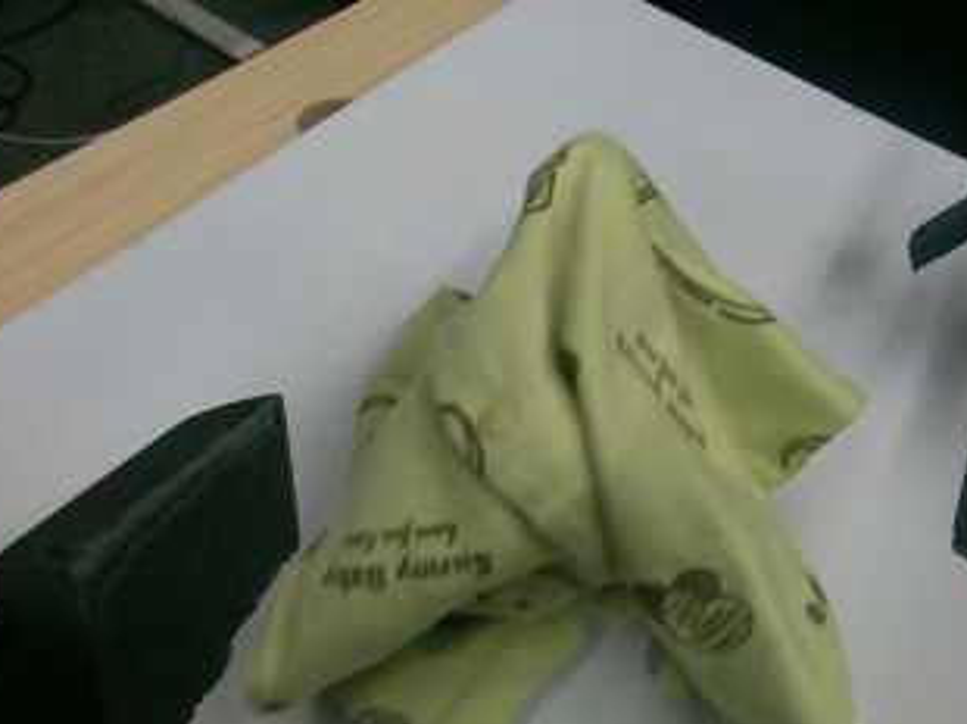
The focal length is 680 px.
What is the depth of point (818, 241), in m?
0.404
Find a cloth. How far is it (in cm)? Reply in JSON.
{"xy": [591, 469], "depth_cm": 17.5}
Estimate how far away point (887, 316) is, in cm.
37.8
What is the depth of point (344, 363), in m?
0.306
